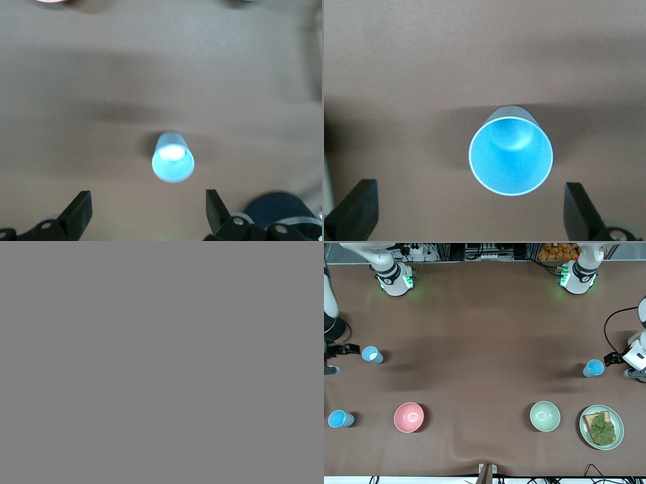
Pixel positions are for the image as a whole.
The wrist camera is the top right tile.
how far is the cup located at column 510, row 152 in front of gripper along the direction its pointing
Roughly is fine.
21 cm

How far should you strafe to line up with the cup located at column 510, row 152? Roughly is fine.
right: 3 cm

